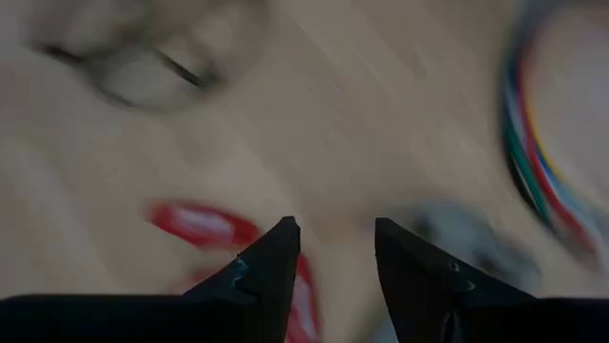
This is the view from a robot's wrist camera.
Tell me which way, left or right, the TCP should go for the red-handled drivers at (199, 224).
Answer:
left
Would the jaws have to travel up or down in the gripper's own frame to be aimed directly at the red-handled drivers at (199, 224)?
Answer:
down
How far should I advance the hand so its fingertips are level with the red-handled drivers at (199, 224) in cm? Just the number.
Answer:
9.1
